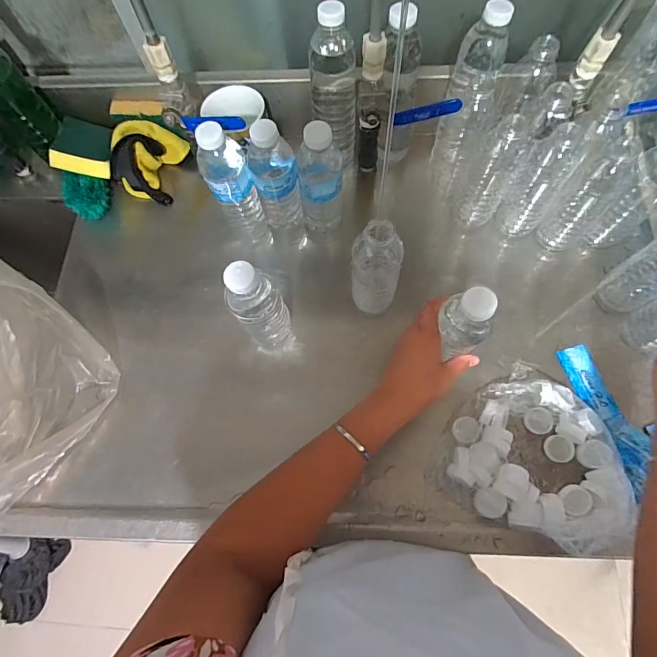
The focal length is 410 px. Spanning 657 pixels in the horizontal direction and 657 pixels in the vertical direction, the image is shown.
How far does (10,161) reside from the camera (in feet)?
2.16

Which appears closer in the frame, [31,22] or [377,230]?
[377,230]

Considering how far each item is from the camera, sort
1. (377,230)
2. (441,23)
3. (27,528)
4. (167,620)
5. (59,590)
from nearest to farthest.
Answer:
(167,620) → (377,230) → (27,528) → (441,23) → (59,590)

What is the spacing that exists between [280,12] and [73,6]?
0.33m

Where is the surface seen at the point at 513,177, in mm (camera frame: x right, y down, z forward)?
(248, -202, 551)

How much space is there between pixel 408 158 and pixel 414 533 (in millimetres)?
561

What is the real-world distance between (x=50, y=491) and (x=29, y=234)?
0.50m

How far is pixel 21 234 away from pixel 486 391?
0.84 meters

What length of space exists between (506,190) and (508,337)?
204mm

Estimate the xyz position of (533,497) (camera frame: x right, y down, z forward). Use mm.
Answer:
(225, 185, 448)

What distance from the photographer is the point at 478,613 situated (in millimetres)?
280

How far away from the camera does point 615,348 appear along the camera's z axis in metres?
0.54

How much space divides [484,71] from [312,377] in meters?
0.45

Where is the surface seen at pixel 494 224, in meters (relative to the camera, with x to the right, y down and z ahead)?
(0.246, -0.154, 0.609)

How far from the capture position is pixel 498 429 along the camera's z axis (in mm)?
480

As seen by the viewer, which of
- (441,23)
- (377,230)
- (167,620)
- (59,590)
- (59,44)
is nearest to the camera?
(167,620)

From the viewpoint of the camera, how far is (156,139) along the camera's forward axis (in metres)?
0.62

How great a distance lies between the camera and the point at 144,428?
0.53 meters

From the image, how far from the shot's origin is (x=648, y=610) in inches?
13.02

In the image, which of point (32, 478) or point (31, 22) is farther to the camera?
point (31, 22)

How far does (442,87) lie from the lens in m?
0.57

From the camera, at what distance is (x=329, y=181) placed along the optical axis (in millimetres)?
512
